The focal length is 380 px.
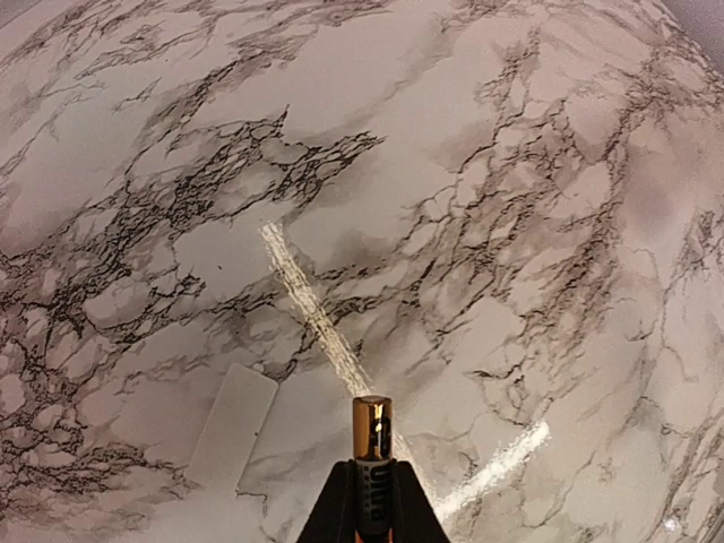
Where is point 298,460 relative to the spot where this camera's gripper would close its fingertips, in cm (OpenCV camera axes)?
(-3.3, 3.0, 6.6)

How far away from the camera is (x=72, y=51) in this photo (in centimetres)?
19.1

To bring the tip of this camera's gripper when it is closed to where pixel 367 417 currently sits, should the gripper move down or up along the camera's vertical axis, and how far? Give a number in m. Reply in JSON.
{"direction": "up", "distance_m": 0.019}

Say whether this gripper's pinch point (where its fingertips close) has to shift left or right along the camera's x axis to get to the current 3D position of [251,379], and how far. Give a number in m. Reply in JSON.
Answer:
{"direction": "left", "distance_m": 0.054}

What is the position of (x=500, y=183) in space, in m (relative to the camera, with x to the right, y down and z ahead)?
(0.076, -0.055, 0.208)

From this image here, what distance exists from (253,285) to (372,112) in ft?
0.39

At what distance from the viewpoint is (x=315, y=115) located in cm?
20.1

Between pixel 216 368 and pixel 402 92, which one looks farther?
pixel 402 92

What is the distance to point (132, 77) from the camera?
192 millimetres

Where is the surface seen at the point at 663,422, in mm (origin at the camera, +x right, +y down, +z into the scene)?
(197, 95, 190)

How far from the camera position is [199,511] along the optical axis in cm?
14.6

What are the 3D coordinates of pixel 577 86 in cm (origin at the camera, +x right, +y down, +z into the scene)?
(16.4, -15.1, 24.3)

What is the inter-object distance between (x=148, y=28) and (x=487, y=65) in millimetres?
244

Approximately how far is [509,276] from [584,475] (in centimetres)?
12.5

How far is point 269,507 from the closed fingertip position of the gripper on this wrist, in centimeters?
9.2

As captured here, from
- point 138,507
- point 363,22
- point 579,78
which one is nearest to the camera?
point 138,507

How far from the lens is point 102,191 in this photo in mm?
173

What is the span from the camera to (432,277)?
189mm

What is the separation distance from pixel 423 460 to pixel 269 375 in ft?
0.27

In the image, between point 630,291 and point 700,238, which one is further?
point 700,238

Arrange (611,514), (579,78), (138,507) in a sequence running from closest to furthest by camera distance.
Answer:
1. (138,507)
2. (611,514)
3. (579,78)

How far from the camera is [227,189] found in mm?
184

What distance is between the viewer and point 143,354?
15.9cm

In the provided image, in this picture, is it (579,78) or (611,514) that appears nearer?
(611,514)

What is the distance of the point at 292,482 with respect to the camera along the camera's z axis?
157 mm

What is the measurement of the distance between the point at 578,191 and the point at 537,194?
35 mm

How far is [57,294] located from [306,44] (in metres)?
0.21
